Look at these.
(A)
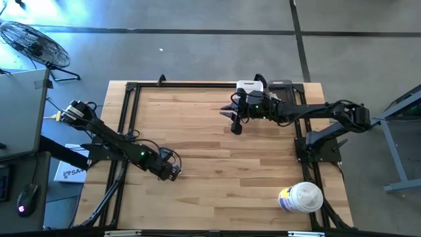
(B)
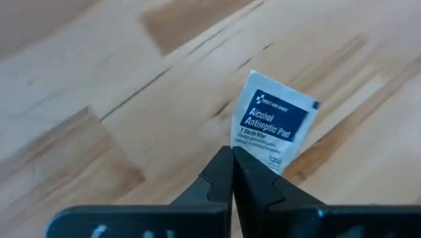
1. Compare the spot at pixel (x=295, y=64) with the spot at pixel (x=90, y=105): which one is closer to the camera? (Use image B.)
the spot at pixel (x=90, y=105)
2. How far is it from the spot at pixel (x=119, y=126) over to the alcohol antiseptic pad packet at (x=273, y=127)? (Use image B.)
75mm
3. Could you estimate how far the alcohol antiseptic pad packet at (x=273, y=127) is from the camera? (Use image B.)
119mm
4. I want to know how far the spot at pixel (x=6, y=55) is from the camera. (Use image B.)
88mm
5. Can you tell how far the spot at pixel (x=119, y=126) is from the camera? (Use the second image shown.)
103mm
